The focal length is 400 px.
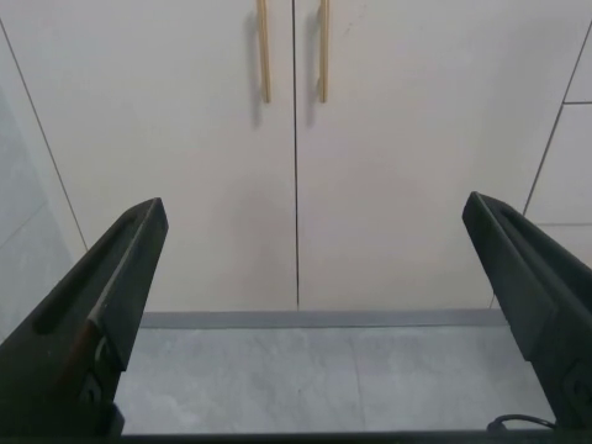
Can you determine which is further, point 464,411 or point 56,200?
point 464,411

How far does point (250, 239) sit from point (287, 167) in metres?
0.17

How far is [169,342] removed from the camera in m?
0.92

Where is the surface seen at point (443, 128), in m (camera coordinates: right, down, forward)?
(0.229, -0.145, 0.628)

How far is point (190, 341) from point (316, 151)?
0.56 meters

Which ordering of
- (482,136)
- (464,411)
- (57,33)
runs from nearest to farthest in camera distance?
(57,33), (482,136), (464,411)

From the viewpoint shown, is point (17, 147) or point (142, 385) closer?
point (17, 147)

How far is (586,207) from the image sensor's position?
2.411 ft

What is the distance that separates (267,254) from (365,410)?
384 millimetres

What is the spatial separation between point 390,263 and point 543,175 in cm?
30.5

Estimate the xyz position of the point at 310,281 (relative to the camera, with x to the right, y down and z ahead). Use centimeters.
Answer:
(2.7, 12.3, 81.4)

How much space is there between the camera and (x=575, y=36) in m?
0.56

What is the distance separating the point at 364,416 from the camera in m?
0.80

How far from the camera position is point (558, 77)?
0.59 m

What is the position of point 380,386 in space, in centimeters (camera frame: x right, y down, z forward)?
(17.9, 35.4, 84.8)

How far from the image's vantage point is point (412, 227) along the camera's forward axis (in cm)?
73.7

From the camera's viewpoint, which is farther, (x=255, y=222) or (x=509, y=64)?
(x=255, y=222)

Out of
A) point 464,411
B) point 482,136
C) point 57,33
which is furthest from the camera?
point 464,411

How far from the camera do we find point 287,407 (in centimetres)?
81.8

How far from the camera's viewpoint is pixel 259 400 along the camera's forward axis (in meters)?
0.83

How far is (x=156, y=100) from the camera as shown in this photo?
1.920 feet

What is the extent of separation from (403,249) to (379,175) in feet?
0.58

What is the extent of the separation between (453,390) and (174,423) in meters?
0.58
